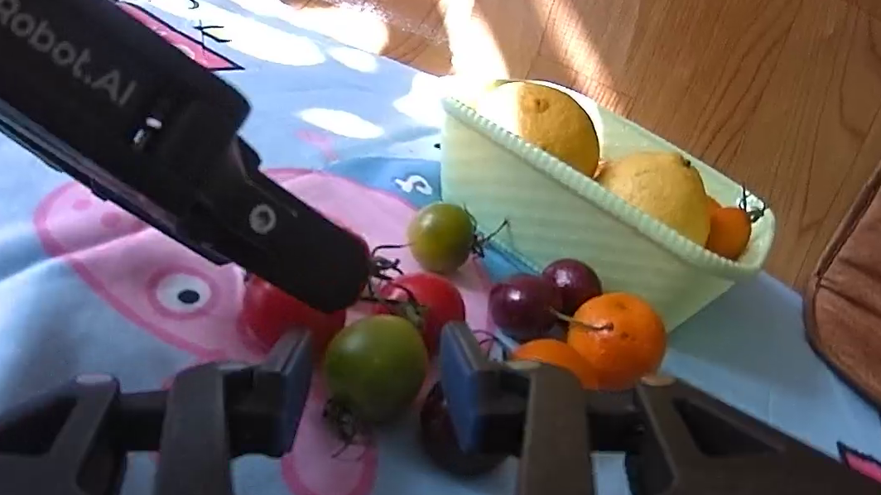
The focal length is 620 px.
Prompt: To get to the yellow fruit at <660, 183> in this view, which way must the green tomato at <375, 366> slide, left or right?
Response: right

Prompt: which direction in depth does the green tomato at <375, 366> travel to get to the yellow fruit at <660, 183>: farther from the camera or closer to it?
Response: farther

Prompt: To place the small orange fruit at <618, 333> at the green tomato at <375, 366>, which direction across the image would it travel, left or right?
Response: left

Prompt: Quick one: in the image, is the yellow fruit at <660, 183> down or up from the small orange fruit at <618, 333>?
Response: up

Prompt: Robot gripper fingers open to 5 centimetres: is the green tomato at <375, 366> too wide to fit between them? (Y/N)
Response: N

Prompt: To bring the green tomato at <375, 366> over to the yellow fruit at <660, 183>, does the robot need to move it down or up in the image?
Response: up

